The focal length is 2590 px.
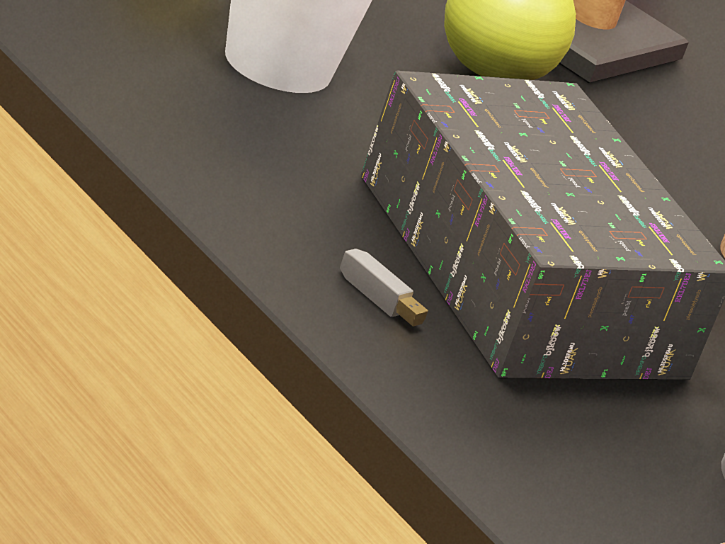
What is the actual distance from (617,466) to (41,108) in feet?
1.13

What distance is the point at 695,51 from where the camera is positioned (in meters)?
1.53

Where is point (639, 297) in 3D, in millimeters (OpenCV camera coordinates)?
(124, 12, 1157)

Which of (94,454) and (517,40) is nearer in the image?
(517,40)

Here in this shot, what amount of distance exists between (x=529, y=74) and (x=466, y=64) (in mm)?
35

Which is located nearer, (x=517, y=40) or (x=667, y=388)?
(x=667, y=388)

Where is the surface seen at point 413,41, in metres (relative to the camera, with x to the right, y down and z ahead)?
(0.028, -0.127, 1.429)

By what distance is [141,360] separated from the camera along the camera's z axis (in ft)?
8.16

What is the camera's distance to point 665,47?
58.57 inches

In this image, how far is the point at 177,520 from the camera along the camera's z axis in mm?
2288

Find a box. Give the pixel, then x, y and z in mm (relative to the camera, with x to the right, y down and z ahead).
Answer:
(544, 229), at (81, -19, 1153)

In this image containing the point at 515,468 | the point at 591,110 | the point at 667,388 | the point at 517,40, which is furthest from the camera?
the point at 517,40

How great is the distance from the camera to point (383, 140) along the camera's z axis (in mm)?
1257

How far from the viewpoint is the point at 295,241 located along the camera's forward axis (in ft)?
3.96

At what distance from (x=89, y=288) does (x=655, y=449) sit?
1482mm

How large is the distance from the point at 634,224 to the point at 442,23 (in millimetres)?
313

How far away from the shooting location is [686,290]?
1.17 metres

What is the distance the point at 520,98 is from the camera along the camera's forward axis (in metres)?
1.26
